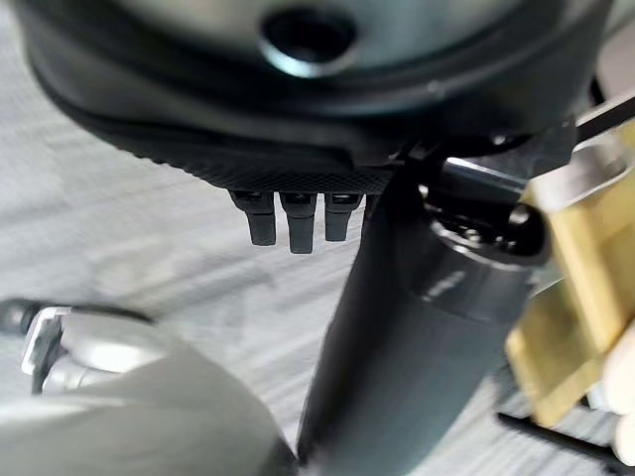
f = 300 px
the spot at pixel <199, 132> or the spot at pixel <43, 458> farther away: spot at pixel <43, 458>
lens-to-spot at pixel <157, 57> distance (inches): 1.7
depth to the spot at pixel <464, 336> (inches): 2.0
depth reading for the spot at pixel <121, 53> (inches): 1.6
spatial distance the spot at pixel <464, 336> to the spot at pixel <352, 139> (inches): 1.6
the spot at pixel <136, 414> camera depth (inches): 5.5
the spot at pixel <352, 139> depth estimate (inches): 2.2
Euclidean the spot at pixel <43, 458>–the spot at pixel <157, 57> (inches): 6.4
